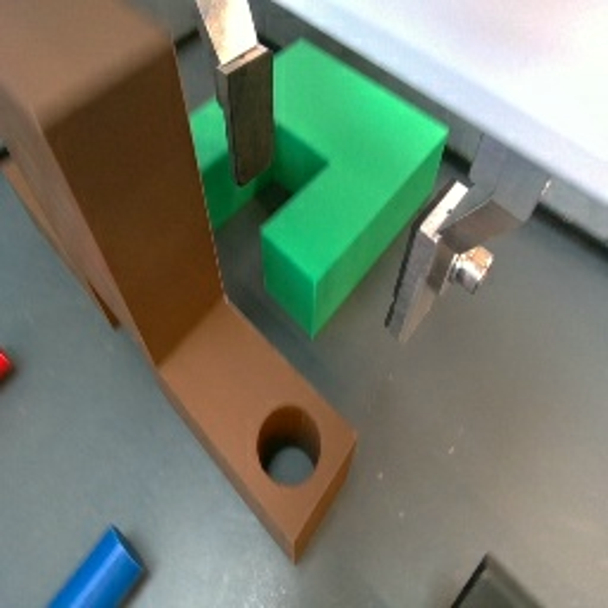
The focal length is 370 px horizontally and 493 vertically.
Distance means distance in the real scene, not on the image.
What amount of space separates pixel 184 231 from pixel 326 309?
0.242ft

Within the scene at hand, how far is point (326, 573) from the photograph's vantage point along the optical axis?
123 millimetres

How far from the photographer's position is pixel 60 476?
136 millimetres

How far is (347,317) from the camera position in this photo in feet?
0.55

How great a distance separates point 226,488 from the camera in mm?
135

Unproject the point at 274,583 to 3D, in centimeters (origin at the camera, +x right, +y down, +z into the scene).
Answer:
(-0.7, 6.8, 12.2)

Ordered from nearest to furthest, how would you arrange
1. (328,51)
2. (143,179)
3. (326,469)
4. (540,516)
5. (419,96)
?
(143,179) < (326,469) < (540,516) < (419,96) < (328,51)

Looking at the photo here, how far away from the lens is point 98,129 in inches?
2.93

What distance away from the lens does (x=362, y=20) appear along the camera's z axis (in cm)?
7.6

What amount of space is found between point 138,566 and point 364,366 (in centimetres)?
9.8

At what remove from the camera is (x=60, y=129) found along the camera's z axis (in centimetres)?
6.9

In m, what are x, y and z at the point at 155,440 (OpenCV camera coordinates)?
(-0.054, 0.039, 0.143)

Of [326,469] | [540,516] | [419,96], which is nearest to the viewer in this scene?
[326,469]

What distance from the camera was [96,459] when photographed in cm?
13.9

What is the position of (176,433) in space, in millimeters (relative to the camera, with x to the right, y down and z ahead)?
(-47, 37, 144)

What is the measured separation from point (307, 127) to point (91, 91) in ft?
0.41

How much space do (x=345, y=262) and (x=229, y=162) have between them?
2.67 inches

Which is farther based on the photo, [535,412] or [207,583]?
[535,412]

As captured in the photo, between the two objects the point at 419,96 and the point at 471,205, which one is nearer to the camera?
the point at 471,205

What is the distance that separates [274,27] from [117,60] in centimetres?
22.8

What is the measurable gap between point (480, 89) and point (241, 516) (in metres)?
0.12

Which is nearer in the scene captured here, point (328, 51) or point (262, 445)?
point (262, 445)

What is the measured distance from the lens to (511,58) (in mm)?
61
